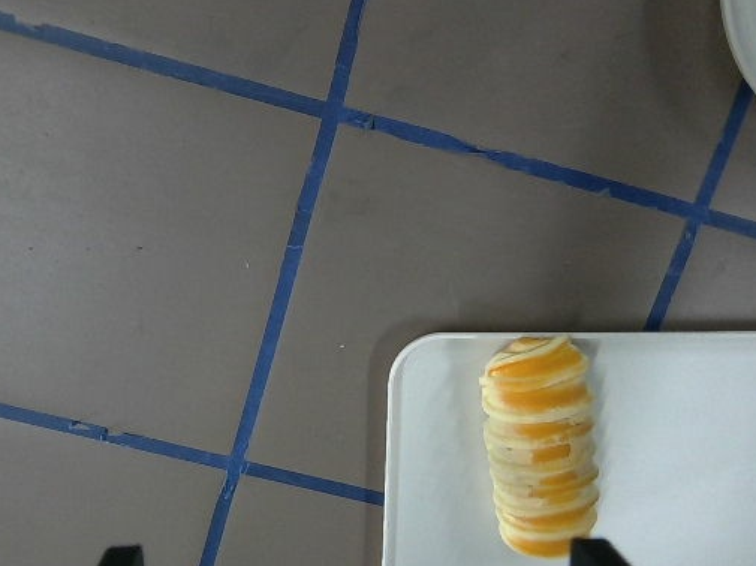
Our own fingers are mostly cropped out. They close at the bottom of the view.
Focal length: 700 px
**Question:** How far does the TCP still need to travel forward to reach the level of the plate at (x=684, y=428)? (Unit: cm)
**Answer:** 29.8cm along the approach axis.

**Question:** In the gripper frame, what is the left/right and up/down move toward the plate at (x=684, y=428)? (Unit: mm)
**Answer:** Move 242mm to the right and 58mm down.

